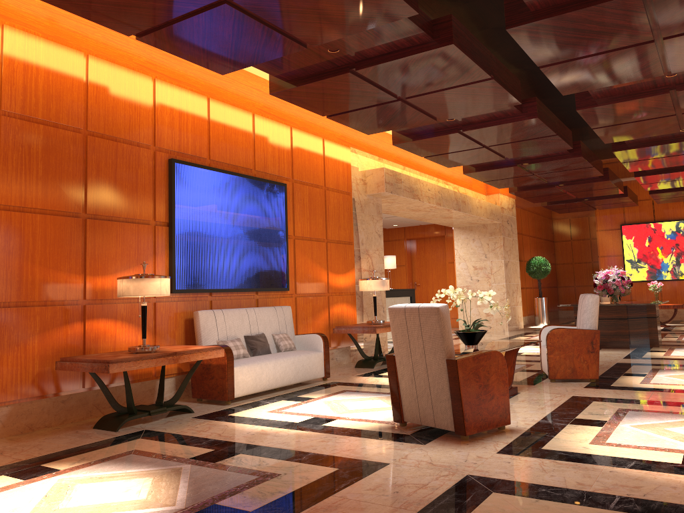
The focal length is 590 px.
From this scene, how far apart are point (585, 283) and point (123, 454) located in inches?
747

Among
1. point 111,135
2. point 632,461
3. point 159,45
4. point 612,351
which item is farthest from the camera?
point 612,351

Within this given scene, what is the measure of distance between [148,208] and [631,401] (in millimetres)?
5026

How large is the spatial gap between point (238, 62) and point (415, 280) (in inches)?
521

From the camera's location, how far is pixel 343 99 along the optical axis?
22.3 feet

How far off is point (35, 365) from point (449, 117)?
545 cm

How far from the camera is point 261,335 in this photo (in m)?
6.89

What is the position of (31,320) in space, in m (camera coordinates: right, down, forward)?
(-2.63, 0.74, 5.01)

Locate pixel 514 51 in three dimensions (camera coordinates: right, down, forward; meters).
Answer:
(2.28, -2.39, 7.81)

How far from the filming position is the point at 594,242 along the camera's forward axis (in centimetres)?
2027

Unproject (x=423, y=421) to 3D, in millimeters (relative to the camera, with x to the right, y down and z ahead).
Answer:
(613, 1416, 4434)

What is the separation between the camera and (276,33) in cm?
503

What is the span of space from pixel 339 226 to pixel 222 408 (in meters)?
4.08

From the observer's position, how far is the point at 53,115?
5.34 meters

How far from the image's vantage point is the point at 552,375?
6.56 metres

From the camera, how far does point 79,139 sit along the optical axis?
18.2 feet

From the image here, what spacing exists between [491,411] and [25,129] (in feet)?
14.7

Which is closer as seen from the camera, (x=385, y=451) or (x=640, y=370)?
(x=385, y=451)

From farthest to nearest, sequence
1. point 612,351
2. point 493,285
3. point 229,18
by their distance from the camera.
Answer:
point 493,285
point 612,351
point 229,18

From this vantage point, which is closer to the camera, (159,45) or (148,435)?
(148,435)

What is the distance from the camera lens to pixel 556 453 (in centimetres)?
377

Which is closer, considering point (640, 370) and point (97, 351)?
point (97, 351)

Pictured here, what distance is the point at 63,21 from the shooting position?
5527mm
